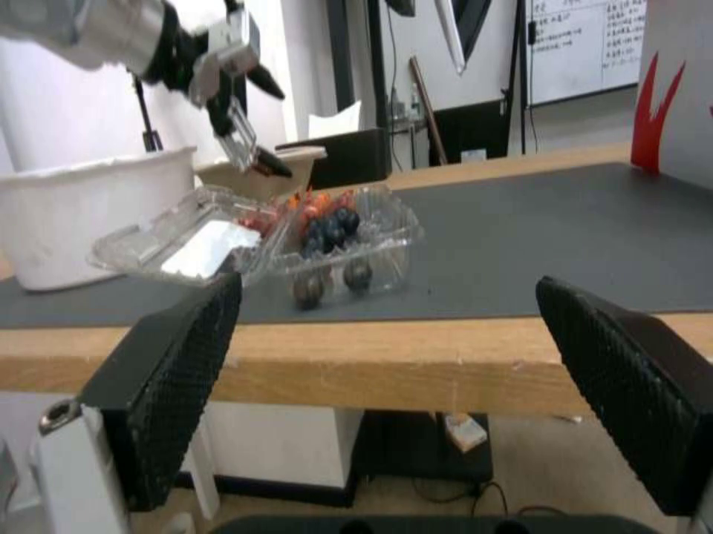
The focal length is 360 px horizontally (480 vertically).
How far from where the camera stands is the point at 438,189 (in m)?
0.481

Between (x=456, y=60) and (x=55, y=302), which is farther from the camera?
(x=456, y=60)

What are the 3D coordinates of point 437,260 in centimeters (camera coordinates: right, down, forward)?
(5.5, -0.3, 25.0)

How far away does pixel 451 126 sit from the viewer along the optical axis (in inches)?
101.32

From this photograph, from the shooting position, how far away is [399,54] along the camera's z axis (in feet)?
8.288

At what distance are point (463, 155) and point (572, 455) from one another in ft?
5.918

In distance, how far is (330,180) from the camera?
0.741 meters

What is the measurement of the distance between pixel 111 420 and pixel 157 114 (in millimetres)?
1073

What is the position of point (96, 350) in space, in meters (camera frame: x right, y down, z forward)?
(-0.160, 0.039, 0.217)

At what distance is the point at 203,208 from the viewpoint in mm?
346

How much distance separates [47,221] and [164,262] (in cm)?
21.2

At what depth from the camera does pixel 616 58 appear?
6.909ft

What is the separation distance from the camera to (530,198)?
36.6 centimetres

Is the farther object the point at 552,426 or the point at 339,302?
the point at 552,426

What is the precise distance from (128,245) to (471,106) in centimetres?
259.2

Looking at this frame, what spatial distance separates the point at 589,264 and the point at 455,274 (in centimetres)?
7.6

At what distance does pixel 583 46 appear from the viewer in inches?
84.26

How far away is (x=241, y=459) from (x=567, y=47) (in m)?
2.422

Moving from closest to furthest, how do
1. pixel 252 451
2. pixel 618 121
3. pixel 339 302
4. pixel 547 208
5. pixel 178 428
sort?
pixel 178 428, pixel 339 302, pixel 547 208, pixel 252 451, pixel 618 121

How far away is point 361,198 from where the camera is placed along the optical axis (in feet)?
1.241

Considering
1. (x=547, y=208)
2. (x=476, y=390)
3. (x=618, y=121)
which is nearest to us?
(x=476, y=390)

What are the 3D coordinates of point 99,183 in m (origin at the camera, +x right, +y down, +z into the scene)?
(-0.260, -0.062, 0.357)

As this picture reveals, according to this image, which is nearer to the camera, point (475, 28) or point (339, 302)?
point (339, 302)
